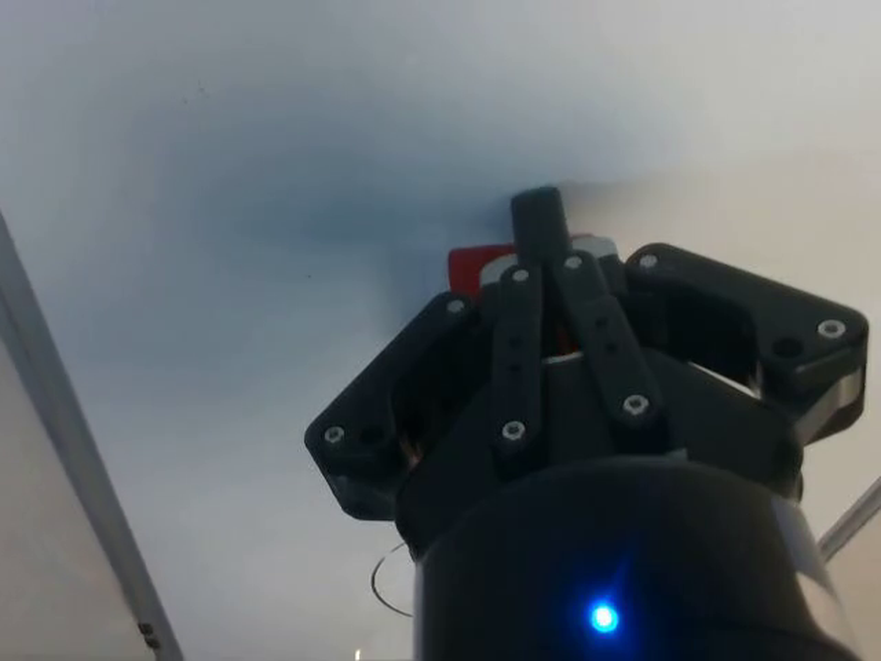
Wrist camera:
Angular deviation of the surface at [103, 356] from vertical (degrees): 90
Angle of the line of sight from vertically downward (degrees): 50
